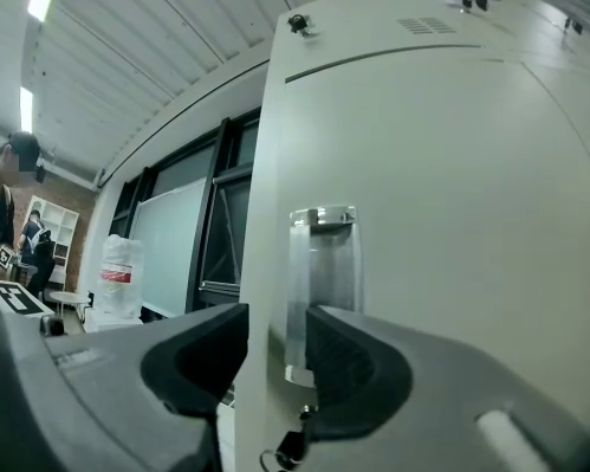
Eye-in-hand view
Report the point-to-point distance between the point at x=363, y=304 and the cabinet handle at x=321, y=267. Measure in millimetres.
34
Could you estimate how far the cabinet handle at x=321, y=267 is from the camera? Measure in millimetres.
117
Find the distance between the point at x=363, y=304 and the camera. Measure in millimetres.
102
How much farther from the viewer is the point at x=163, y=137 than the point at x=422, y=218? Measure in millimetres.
1471
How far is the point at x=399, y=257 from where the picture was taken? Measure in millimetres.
100
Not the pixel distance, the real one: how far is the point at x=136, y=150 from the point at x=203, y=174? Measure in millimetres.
1372
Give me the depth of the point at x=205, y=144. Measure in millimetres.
1665
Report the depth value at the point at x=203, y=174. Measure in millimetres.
1539
